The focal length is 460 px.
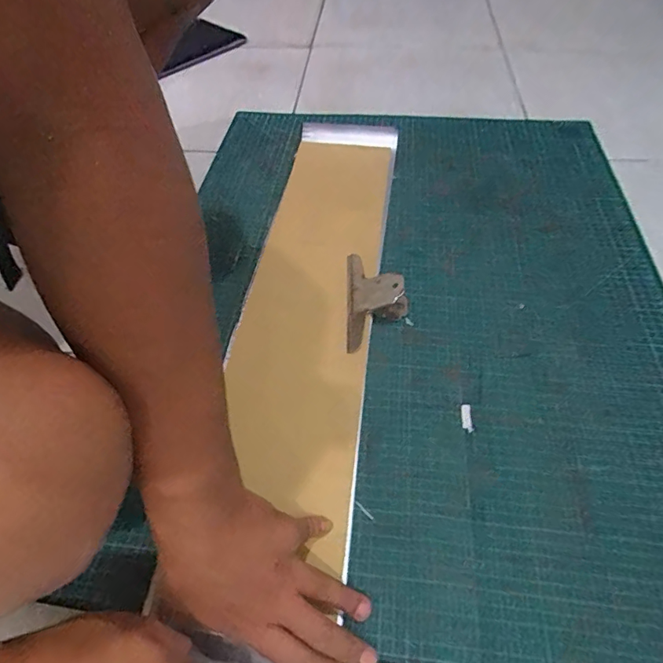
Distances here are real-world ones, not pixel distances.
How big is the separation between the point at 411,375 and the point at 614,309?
24.5cm

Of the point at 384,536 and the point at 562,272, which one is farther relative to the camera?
the point at 562,272

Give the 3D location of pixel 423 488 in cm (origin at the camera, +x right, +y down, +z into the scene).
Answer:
(8.1, 13.8, 40.3)

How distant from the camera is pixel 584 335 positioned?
1.617ft

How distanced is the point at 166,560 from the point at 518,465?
1.001ft

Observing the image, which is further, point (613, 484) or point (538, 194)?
point (538, 194)

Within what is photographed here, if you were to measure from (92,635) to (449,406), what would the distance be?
0.332 metres

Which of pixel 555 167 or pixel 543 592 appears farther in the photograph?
pixel 555 167

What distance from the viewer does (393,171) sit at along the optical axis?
2.155 ft

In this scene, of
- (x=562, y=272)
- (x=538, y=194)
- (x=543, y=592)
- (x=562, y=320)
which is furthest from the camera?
(x=538, y=194)

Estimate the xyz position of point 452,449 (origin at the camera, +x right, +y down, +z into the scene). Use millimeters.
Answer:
(113, 110, 427)

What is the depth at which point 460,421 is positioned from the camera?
1.450 ft

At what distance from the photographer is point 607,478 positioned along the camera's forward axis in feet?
1.328

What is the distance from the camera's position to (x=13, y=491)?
0.522 ft

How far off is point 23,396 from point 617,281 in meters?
0.583

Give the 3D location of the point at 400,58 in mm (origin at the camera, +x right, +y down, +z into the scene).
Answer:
(131, -519, 870)

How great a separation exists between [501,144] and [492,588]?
0.582m

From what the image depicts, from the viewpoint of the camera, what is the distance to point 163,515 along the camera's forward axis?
250 millimetres

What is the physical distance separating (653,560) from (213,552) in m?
0.343

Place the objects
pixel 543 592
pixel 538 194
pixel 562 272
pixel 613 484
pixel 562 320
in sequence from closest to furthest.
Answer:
pixel 543 592 < pixel 613 484 < pixel 562 320 < pixel 562 272 < pixel 538 194

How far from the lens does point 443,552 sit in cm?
36.9

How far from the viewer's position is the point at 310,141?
699 millimetres

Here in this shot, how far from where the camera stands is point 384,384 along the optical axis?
18.31 inches
